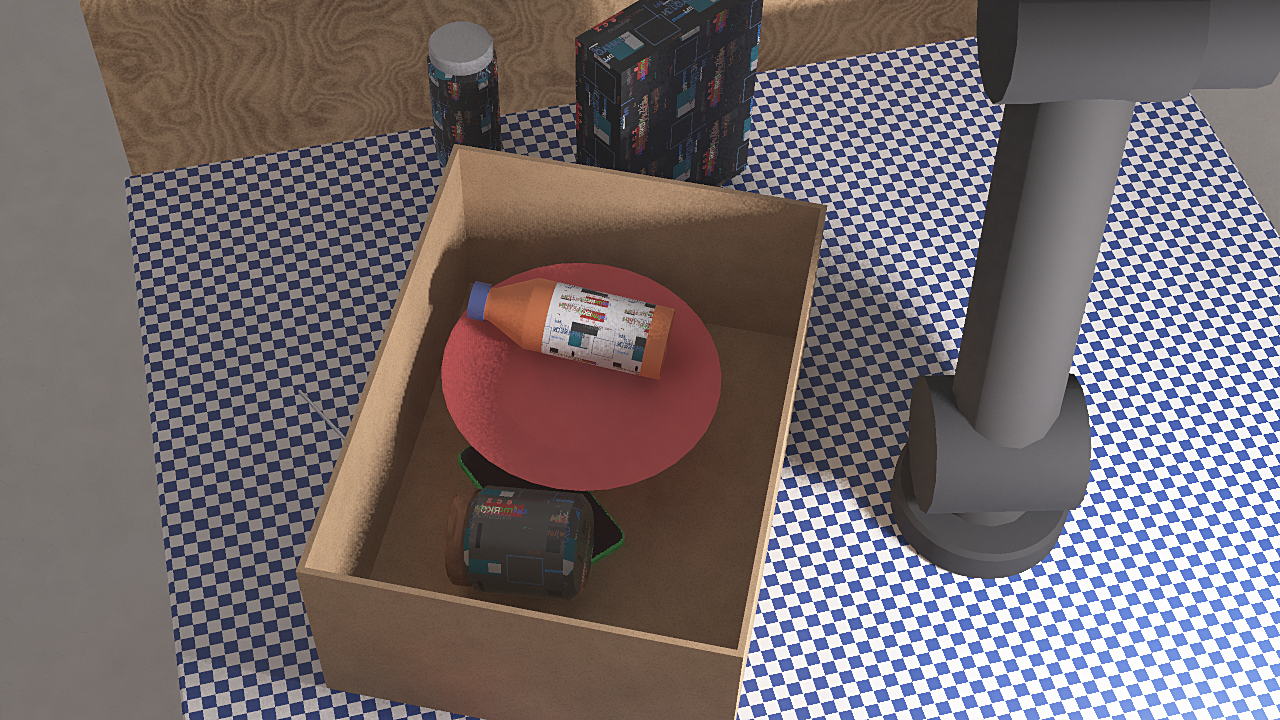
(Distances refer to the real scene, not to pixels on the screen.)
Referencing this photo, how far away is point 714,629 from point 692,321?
9.66 inches

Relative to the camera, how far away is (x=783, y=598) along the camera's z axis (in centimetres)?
134.4

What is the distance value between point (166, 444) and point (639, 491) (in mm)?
386

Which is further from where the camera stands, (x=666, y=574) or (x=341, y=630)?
(x=666, y=574)

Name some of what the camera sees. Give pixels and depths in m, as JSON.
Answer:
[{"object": "plate", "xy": [581, 401], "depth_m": 1.362}]

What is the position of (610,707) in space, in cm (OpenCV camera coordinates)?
(-2.1, 24.3, 122.0)

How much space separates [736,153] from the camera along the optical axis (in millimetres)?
1582

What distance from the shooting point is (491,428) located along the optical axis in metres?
1.332

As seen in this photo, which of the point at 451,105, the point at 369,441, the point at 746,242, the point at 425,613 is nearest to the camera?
the point at 425,613

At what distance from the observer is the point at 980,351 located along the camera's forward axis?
1.231 meters

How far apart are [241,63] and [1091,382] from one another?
856 mm

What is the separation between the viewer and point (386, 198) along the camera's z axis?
1583 millimetres

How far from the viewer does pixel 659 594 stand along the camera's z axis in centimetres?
134.0

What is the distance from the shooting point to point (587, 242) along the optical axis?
1448mm

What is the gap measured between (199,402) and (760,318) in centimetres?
47.2

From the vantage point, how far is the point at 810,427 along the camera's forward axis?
1441 millimetres

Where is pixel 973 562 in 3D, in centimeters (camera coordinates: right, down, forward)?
(25.5, 15.5, 133.6)

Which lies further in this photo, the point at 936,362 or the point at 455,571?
the point at 936,362
